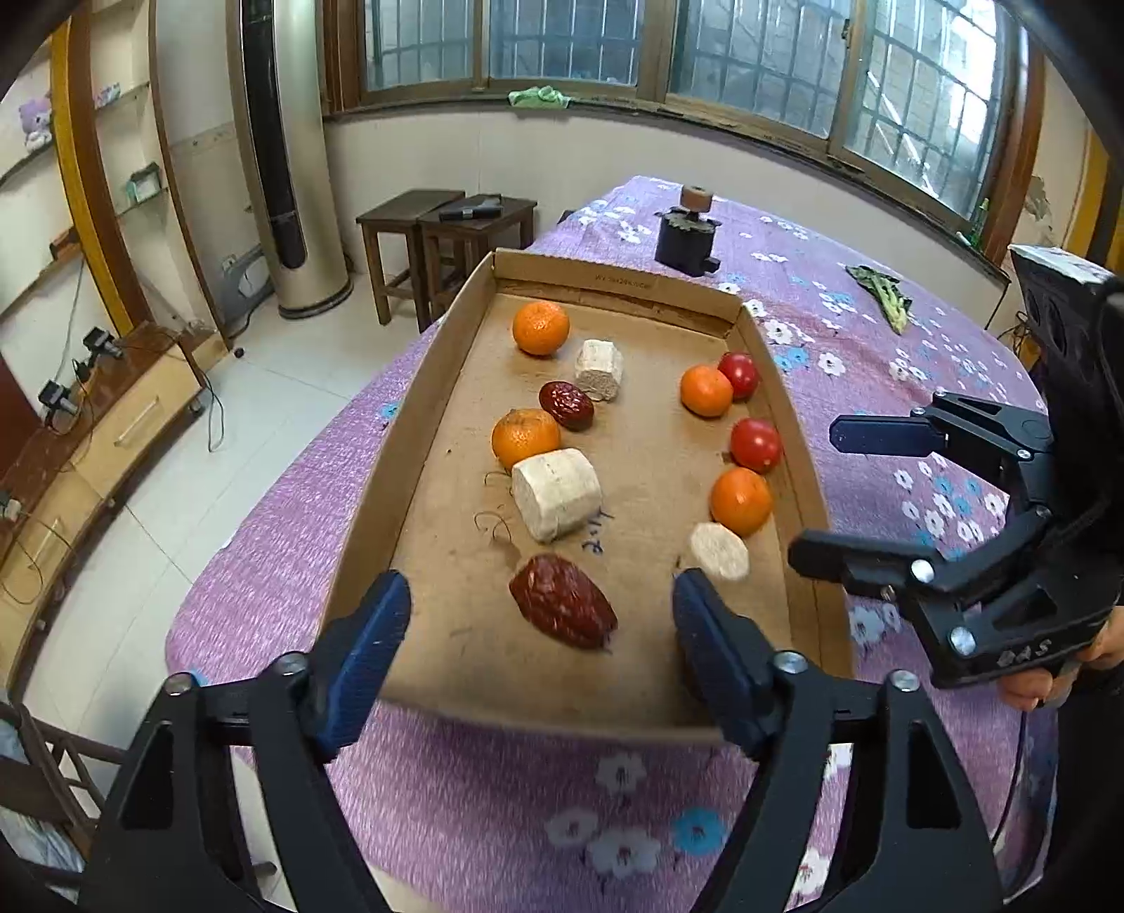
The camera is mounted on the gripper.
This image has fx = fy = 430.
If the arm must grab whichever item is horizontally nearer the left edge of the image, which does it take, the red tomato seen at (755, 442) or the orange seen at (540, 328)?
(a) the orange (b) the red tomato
(a) the orange
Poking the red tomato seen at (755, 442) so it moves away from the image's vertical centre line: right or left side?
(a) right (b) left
(b) left
